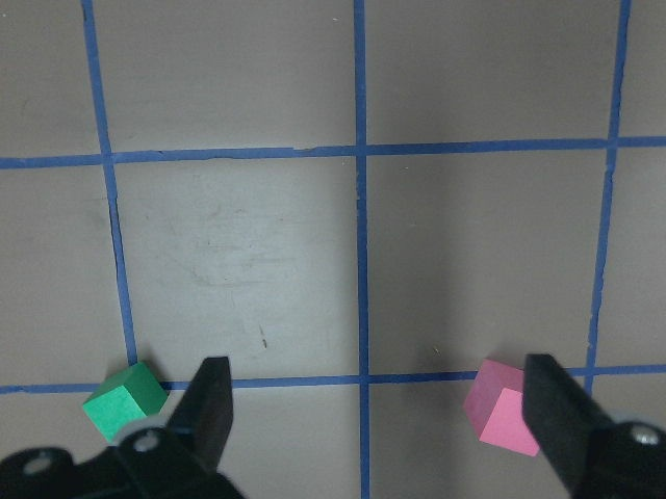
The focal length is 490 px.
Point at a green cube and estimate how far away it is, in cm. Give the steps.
Position in the image: (124, 400)
Opposite edges: (109, 378), (138, 419)
Span in pixels = sqrt((138 - 109)^2 + (419 - 378)^2) = 50 px
Real span: about 5.1 cm
Depth = focal length * real span / span in pixels = 490 * 5.1 / 50 = 50.0 cm
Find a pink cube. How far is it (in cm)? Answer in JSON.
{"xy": [503, 404], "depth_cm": 45.5}
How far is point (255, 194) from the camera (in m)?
0.464
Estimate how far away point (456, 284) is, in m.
0.488
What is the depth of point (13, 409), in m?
0.511
